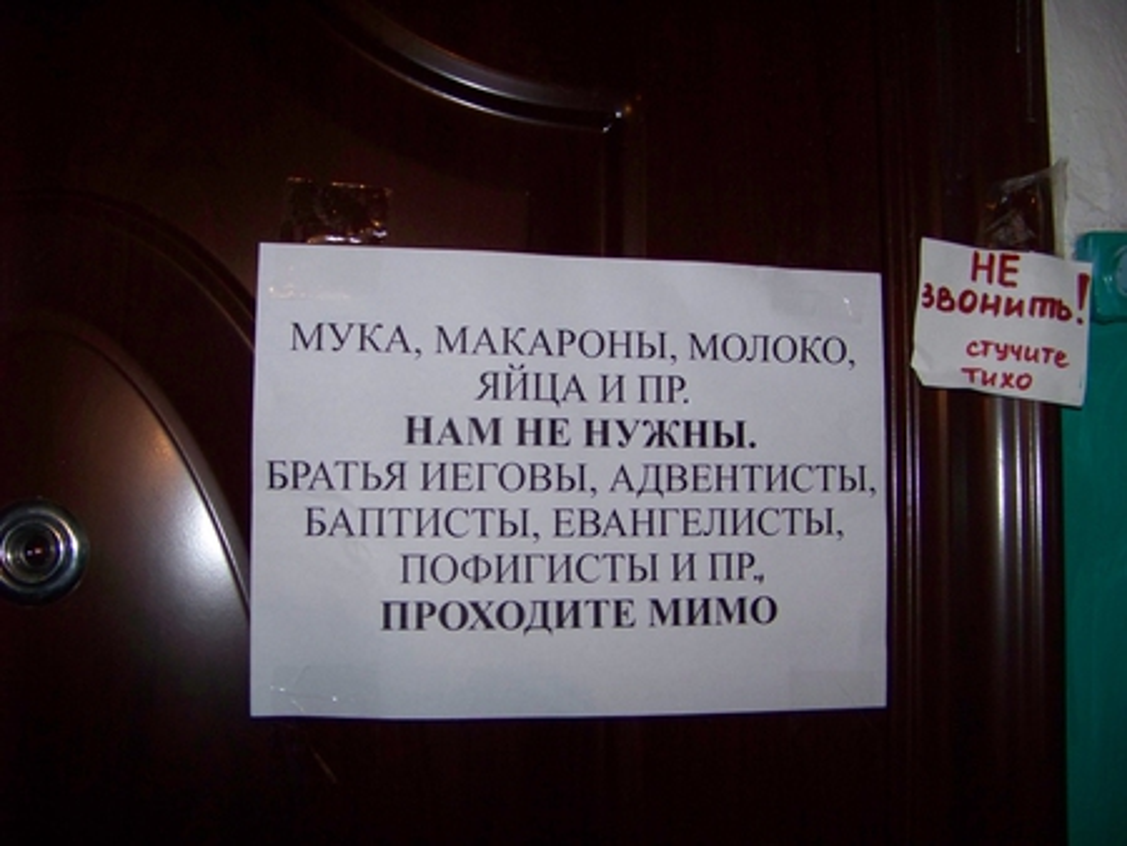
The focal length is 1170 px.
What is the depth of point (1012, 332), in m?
0.576
